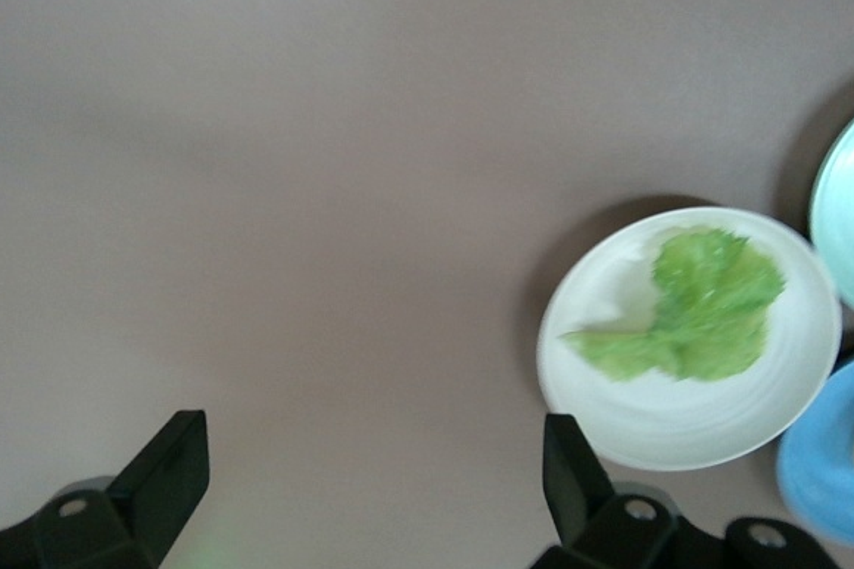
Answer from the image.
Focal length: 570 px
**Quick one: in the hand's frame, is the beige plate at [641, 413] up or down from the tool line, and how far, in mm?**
Down 121 mm.

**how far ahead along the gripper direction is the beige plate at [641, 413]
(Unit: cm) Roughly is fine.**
31 cm.

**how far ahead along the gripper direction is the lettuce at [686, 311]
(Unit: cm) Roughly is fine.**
28 cm.

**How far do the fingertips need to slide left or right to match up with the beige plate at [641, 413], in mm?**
Right 204 mm.

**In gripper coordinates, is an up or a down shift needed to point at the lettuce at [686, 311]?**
Down.

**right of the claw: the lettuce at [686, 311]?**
Yes.

